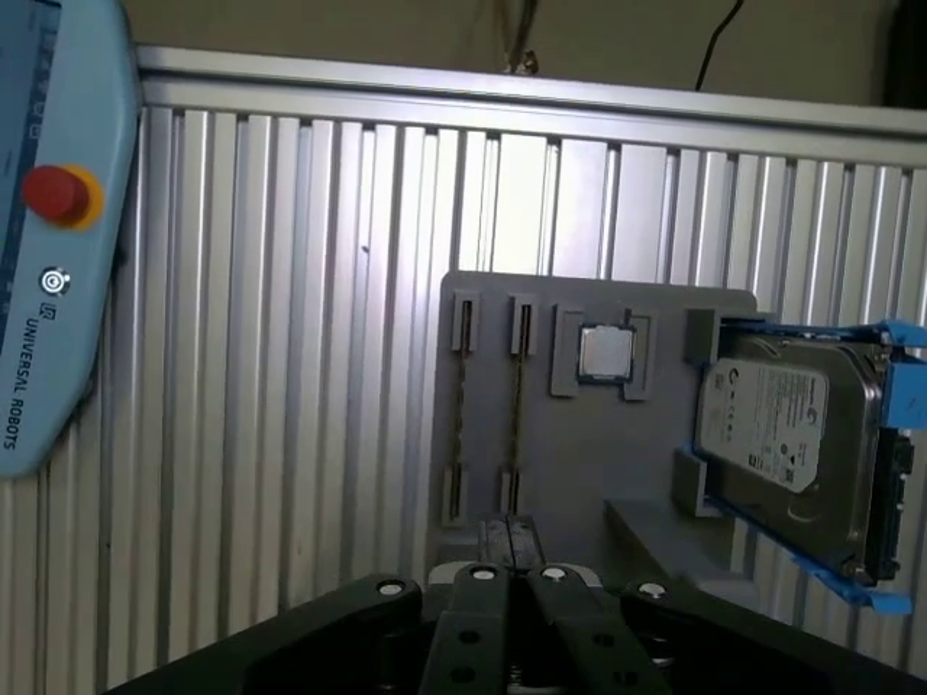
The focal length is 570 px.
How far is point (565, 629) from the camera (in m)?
0.088
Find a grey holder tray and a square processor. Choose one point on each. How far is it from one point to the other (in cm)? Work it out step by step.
Grey holder tray: pixel (580, 464), depth: about 37.4 cm
Square processor: pixel (606, 354), depth: about 35.9 cm
Difference in the image plane: about 7.3 cm
Depth difference = 37.4 - 35.9 = 1.5 cm
Distance = sqrt(difference in the image plane^2 + depth difference^2) = sqrt(7.3^2 + 1.5^2) = 7.5 cm
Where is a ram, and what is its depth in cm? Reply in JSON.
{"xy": [517, 413], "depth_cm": 36.6}
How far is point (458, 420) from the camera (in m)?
0.367
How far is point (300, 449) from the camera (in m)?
0.376
